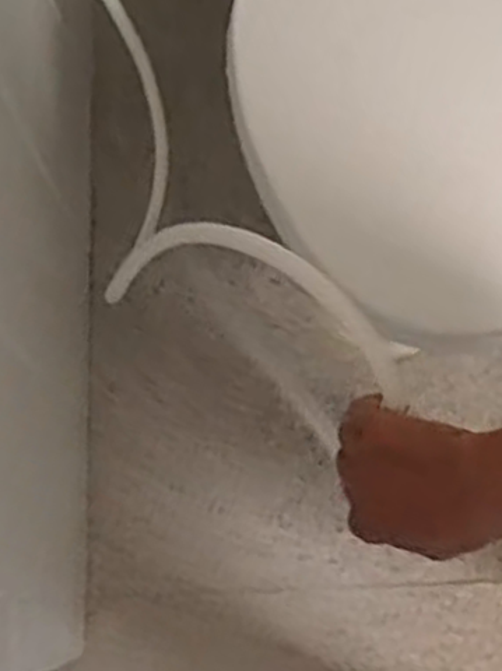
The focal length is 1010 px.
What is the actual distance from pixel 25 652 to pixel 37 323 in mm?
378

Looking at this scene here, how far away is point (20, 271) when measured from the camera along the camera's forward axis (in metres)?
1.211

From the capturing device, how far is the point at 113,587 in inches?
44.22

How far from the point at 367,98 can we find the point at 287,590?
22.22 inches

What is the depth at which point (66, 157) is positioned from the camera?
1200 mm

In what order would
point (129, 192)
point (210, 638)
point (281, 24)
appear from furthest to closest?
point (129, 192), point (210, 638), point (281, 24)

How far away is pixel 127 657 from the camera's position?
1.115m

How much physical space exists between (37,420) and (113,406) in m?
0.101

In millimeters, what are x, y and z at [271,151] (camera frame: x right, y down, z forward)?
(18, -158, 857)

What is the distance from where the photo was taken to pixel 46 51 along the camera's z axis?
3.676 ft

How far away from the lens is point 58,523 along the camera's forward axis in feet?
3.893

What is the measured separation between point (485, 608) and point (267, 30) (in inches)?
26.70

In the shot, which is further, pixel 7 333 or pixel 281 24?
pixel 7 333

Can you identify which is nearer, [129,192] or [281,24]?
[281,24]

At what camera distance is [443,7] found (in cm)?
86.2

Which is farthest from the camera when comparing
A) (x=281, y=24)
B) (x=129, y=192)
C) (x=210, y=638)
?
(x=129, y=192)

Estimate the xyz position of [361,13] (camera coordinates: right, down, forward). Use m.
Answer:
(0.096, -0.280, 0.863)

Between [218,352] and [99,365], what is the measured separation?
14.3 cm

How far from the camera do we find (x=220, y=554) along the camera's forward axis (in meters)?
1.147

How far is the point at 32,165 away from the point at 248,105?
0.411 metres

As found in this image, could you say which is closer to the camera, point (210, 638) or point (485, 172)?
point (485, 172)

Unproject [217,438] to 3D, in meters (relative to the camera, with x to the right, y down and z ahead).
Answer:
(-0.039, 0.119, 1.183)

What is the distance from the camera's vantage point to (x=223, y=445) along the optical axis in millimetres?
1181
